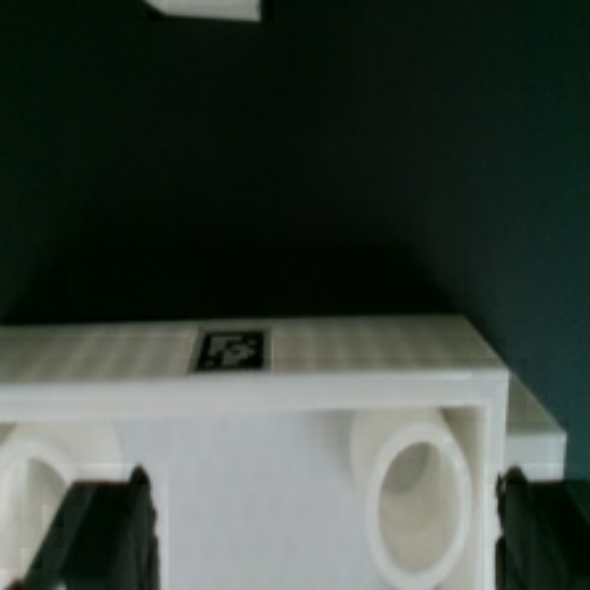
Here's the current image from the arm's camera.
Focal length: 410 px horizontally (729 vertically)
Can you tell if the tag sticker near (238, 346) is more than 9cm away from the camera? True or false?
true

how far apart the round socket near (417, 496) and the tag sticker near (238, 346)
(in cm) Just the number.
6.9

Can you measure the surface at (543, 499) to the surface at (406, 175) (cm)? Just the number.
8.0

